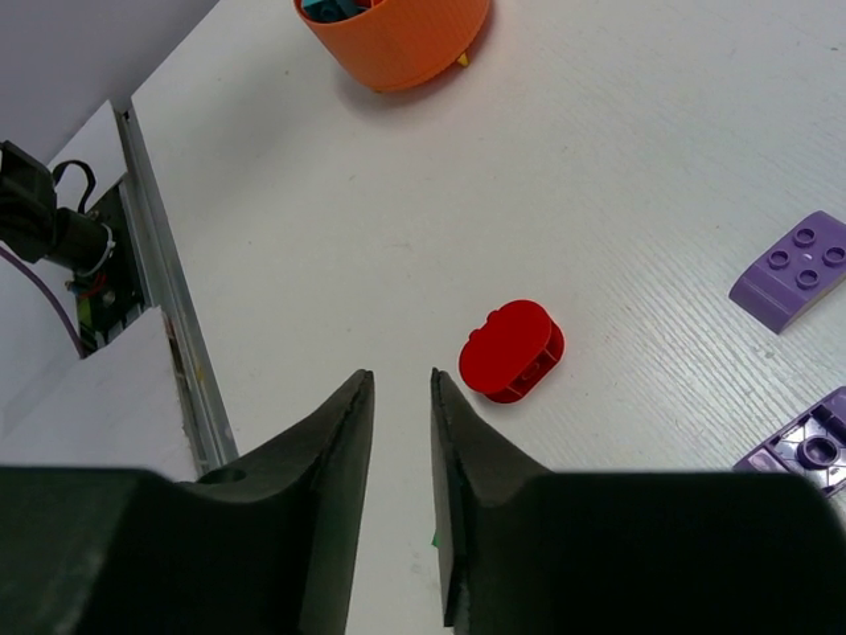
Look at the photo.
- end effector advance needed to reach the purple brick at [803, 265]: 10 centimeters.
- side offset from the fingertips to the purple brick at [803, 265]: Right 19 centimeters.
